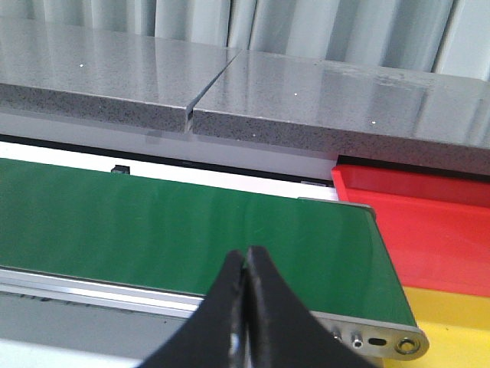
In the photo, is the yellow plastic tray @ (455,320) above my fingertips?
no
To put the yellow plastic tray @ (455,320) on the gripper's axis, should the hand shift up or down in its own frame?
down
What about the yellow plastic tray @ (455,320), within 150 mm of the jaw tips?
no
